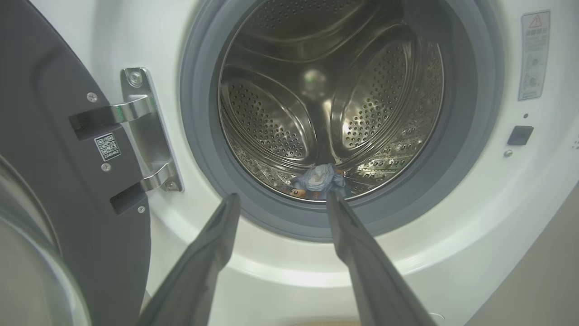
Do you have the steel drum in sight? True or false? true
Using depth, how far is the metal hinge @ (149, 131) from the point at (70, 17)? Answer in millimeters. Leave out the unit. 105
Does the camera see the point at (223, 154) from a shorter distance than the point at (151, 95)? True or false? false
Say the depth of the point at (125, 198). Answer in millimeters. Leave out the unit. 198
